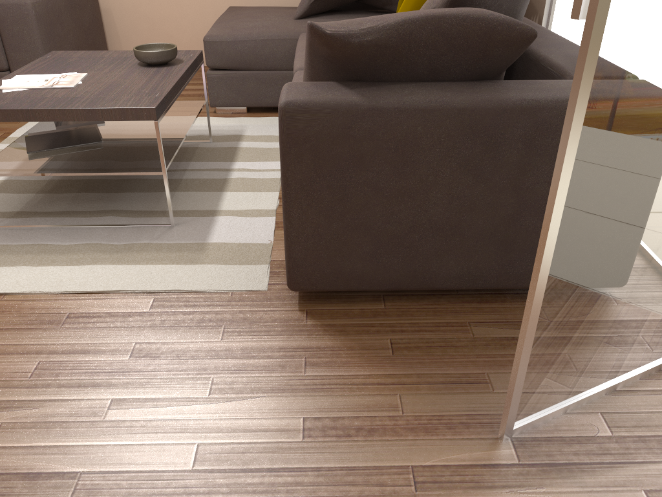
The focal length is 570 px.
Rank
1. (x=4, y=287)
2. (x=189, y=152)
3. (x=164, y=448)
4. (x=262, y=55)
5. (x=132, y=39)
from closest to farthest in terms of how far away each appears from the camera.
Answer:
(x=164, y=448) → (x=4, y=287) → (x=189, y=152) → (x=262, y=55) → (x=132, y=39)

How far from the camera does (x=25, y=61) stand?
3873mm

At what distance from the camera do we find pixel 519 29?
5.68 ft

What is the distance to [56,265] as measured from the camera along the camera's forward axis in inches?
91.8

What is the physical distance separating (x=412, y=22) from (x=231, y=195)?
145 centimetres

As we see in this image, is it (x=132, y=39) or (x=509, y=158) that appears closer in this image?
(x=509, y=158)

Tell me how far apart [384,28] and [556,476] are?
134 centimetres

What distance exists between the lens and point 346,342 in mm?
1932

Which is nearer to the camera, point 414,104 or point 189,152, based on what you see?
point 414,104

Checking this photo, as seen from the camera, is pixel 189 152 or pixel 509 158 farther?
pixel 189 152

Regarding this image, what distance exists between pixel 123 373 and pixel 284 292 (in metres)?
0.65

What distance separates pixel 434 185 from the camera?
186 centimetres

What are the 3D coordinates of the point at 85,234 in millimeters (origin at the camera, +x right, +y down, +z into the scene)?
(-1099, -62, 2569)

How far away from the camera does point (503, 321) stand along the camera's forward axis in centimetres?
203

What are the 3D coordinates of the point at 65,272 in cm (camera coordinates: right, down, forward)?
(-106, 10, 229)

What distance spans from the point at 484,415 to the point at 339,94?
105cm

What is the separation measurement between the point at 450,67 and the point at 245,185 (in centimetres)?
145

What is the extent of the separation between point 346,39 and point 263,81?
2366 mm

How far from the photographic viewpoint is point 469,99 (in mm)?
1748

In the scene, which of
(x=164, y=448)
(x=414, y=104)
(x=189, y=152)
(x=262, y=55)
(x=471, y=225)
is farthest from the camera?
(x=262, y=55)

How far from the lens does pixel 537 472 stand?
4.87ft

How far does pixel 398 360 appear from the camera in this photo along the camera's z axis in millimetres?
1854

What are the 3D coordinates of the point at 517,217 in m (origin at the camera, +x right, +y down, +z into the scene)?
(0.63, -0.10, 1.93)
